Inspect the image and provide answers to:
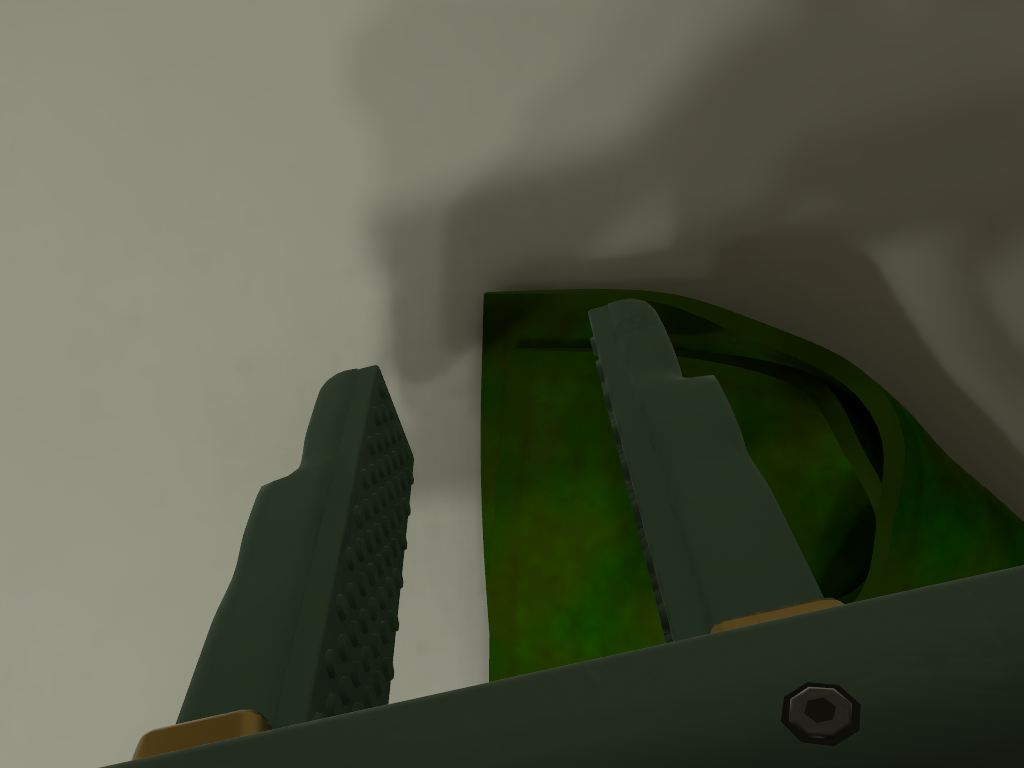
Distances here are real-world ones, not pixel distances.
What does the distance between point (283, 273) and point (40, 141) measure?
0.06m

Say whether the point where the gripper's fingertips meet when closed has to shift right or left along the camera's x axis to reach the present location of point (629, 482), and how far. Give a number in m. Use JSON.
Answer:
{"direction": "right", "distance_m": 0.018}

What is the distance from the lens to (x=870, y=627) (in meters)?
0.06

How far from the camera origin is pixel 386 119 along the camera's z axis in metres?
0.17

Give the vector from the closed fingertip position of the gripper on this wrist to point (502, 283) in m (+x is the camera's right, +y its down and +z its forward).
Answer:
(0.001, -0.020, 0.021)

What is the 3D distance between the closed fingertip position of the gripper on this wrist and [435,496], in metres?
0.03

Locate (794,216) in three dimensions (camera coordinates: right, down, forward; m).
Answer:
(0.053, -0.031, 0.169)

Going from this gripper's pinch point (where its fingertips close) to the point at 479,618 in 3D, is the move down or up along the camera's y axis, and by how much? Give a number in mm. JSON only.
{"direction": "down", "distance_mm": 45}

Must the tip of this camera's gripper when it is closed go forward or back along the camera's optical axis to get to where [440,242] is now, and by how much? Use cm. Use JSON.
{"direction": "forward", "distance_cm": 2.2}

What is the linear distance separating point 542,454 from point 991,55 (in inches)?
4.30

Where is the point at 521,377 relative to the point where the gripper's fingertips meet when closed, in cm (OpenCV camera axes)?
(0.4, -0.2, 1.6)

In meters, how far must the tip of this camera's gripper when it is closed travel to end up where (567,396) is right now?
0.02

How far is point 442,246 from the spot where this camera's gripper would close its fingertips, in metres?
0.04

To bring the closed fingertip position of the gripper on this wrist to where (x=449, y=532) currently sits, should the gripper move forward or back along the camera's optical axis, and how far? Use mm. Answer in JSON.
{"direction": "forward", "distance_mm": 24}

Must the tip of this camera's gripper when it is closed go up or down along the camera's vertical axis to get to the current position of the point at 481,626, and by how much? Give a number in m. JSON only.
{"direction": "down", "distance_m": 0.047}

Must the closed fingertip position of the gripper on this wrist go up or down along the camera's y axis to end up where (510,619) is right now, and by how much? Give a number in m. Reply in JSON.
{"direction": "down", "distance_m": 0.044}

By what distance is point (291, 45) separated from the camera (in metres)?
0.18

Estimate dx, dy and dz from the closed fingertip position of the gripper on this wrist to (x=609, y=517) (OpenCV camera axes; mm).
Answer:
(21, 24, 17)

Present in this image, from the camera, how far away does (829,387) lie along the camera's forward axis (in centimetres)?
15.6

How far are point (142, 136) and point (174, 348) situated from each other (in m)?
0.04
